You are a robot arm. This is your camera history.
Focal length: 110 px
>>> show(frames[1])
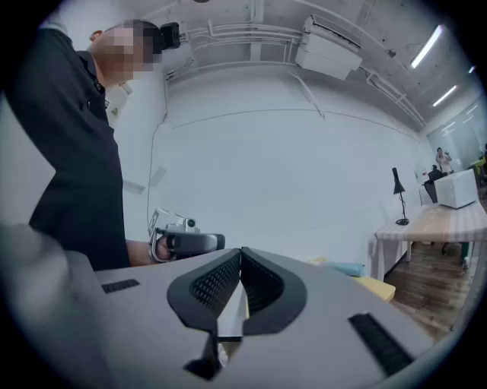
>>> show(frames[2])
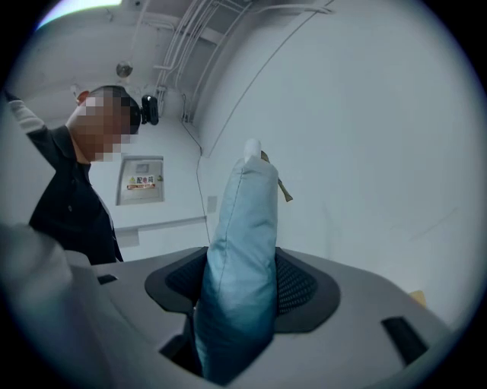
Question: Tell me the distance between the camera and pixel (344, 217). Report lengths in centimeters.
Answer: 36.0

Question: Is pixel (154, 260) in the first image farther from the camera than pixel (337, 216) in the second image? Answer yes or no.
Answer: No.

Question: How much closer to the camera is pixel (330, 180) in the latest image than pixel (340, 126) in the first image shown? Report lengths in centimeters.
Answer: 58.8

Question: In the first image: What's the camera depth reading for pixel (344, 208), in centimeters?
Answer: 81.0

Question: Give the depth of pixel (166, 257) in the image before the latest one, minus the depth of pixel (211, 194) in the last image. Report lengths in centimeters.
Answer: -98.3

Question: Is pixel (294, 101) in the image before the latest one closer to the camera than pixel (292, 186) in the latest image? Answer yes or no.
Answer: No.

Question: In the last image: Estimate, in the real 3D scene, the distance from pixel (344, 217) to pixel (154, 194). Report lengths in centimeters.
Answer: 138.2

